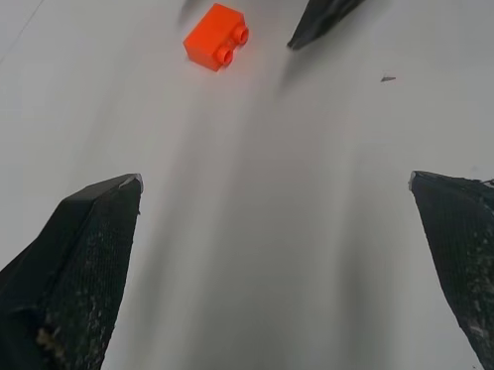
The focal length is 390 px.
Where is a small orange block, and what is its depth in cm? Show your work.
Location: (221, 30)
Opposite edges: (198, 63), (236, 12)
Apparent span = √((236 − 198)² + (63 − 12)²) = 64 px
True span ≈ 3.3 cm
Distance from the camera = focal length × true span ÷ apparent span = 390 × 3.3 ÷ 64 = 20.1 cm
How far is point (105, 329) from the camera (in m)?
0.076
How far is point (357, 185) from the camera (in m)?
0.170
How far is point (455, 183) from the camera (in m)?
0.086
